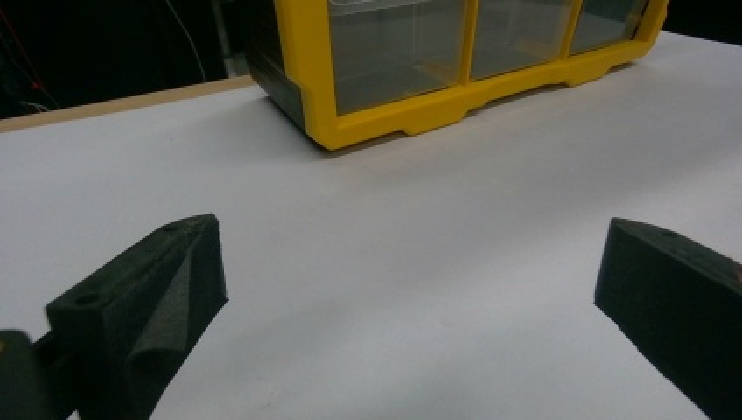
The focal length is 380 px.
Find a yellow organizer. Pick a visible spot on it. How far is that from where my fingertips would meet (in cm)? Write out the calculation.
Where the fingertips would meet: at (403, 235), depth ≈ 11.4 cm
Yellow organizer: at (371, 67), depth ≈ 25.8 cm
Ahead = object depth - fingertip depth = 25.8 - 11.4 = 14.4 cm
Right of the fingertips ≈ -0.9 cm
Down from the fingertips ≈ -10.5 cm
Distance = √(ahead² + right² + down²) = √(14.4² + (-0.9)² + (-10.5)²) = 17.8 cm
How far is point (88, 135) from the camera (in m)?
0.31
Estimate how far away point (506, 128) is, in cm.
30.3
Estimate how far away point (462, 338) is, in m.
0.15
